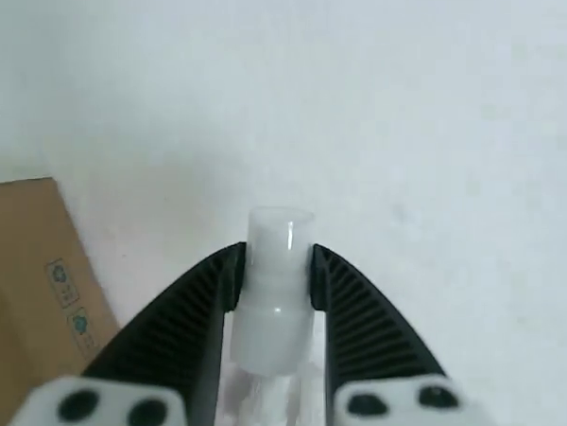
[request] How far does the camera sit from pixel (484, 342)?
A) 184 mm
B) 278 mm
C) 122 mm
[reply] A
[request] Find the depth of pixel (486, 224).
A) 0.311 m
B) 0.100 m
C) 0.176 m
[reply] C
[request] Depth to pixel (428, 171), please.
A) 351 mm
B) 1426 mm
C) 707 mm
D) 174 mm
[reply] D
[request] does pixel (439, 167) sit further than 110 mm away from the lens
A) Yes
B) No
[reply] A
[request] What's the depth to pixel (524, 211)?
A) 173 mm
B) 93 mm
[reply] A
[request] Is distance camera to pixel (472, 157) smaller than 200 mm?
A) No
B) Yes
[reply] B
